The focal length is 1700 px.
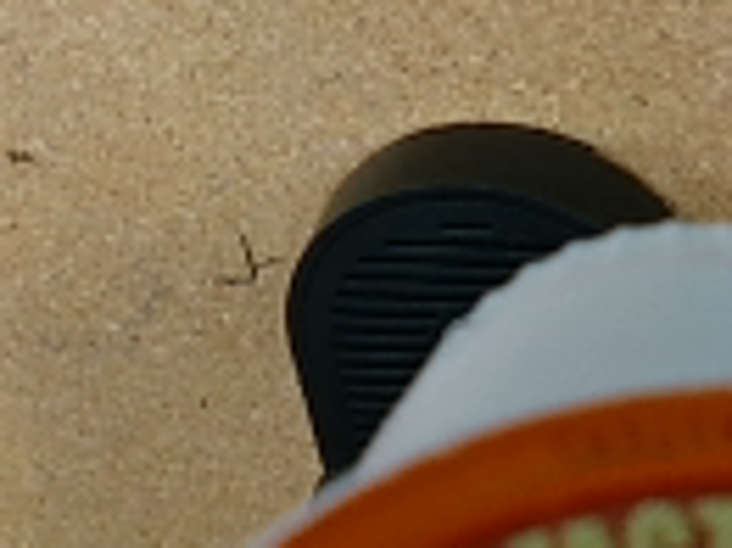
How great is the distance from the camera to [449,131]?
47.0 cm

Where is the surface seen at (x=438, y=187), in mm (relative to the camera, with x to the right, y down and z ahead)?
(19, -23, 449)

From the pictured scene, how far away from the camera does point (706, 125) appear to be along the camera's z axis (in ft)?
1.467

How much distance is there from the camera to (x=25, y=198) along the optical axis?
21.13 inches

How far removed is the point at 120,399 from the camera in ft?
1.915

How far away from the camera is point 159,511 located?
2.017ft

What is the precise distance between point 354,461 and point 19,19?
162 millimetres

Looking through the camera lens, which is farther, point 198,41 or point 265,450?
point 265,450

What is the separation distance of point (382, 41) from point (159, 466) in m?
0.202

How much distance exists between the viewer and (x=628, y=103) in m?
0.450

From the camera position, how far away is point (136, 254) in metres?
0.539

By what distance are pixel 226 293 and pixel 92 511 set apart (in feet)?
0.416

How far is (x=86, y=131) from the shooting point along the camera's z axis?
0.513 meters

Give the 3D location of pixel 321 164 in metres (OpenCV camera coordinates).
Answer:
(-0.013, -0.031, 0.494)

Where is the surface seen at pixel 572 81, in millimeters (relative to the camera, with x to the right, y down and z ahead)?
(55, -51, 450)

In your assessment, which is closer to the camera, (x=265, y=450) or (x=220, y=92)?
(x=220, y=92)

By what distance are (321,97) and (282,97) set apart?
12 millimetres

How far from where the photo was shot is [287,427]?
0.570 m

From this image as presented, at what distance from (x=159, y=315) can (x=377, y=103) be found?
0.392ft

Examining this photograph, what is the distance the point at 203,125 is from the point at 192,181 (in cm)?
2.2
